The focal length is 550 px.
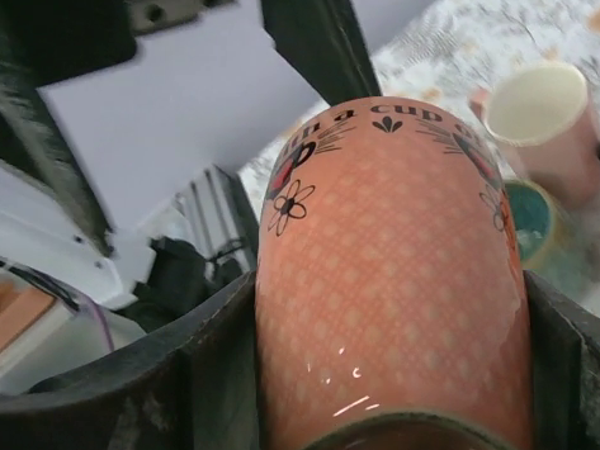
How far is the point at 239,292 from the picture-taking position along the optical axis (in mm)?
127

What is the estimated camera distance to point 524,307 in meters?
0.110

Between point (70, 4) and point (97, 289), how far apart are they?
0.381 m

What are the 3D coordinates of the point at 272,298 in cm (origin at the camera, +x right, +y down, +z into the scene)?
(-0.5, 1.5, 11.3)

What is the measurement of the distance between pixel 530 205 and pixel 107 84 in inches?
23.03

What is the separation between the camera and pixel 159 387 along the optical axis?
0.267 feet

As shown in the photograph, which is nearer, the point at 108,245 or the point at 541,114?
the point at 108,245

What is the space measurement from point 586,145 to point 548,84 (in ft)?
0.189

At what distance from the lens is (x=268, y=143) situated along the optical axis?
0.881 metres

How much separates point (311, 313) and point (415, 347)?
0.021 metres

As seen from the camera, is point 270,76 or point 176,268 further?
point 270,76

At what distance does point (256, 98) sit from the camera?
2.715ft

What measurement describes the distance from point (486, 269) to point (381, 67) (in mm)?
682

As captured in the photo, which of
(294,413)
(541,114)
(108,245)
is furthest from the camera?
(541,114)

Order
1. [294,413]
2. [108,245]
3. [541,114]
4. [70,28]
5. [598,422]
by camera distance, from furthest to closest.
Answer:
[541,114], [70,28], [108,245], [294,413], [598,422]

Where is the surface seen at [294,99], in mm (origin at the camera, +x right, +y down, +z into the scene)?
(-5, -191, 844)

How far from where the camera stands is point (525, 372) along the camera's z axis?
0.329 feet

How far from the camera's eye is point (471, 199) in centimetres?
11.2

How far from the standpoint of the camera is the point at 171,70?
773 mm

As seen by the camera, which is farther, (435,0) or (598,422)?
(435,0)

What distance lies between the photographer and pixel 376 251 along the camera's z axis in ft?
0.334

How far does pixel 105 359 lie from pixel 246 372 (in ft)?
0.118

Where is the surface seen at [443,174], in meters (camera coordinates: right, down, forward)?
(0.031, -0.011, 0.114)
